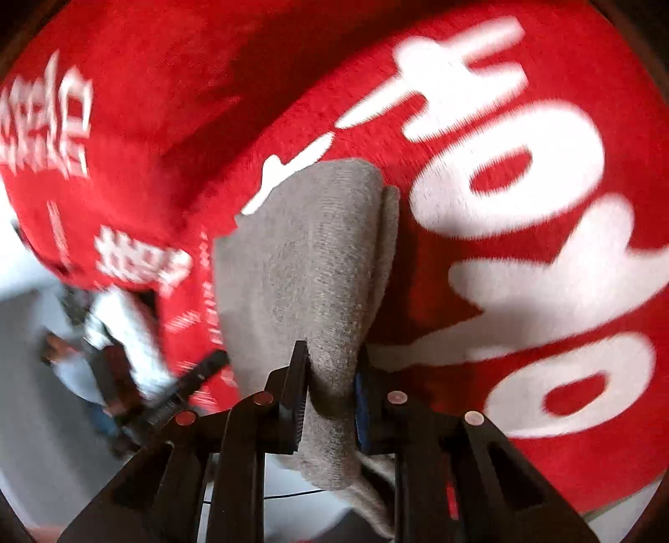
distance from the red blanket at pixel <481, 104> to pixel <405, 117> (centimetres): 6
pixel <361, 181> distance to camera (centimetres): 12
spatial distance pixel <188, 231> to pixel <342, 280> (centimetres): 49
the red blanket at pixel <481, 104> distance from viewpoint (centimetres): 12
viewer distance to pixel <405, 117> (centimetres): 16
